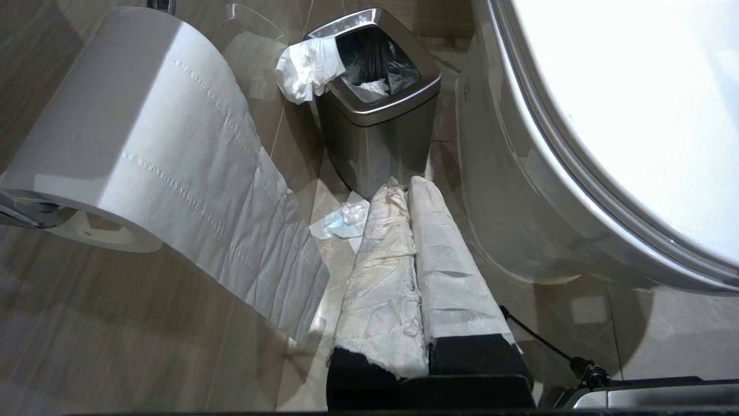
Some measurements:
How much distance lies between pixel (514, 31) and pixel (106, 208), point to point (m)? Tell me briefly.
Answer: 0.446 meters or so.
pixel (265, 307) vs pixel (585, 306), which is further away
Tell me briefly.
Answer: Pixel (585, 306) is farther.
What distance separates pixel (106, 208) from the camera (m)? Tell me briefly.
Answer: Estimated at 0.137 meters.
